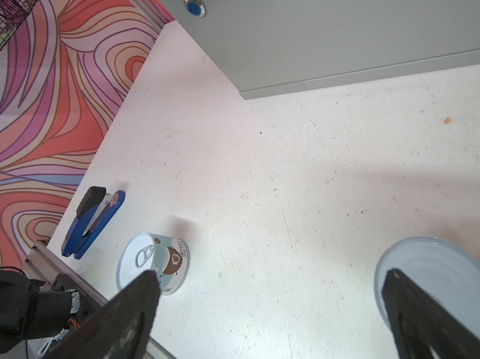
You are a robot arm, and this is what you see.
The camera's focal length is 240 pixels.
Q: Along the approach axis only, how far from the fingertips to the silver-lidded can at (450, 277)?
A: approximately 4.5 cm
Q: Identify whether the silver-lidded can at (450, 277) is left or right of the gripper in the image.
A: right
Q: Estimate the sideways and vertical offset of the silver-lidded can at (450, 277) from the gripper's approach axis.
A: 12.7 cm right, then 6.2 cm down
